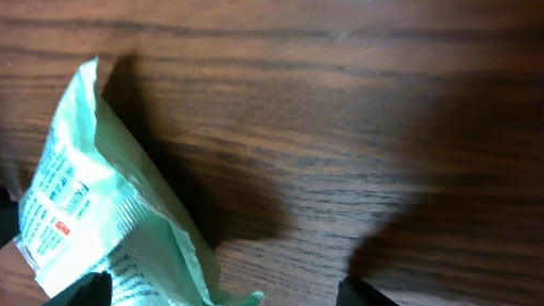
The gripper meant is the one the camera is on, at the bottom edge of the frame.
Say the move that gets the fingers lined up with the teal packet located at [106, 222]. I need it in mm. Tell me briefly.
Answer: 34 millimeters left and 14 millimeters up in the gripper's frame.
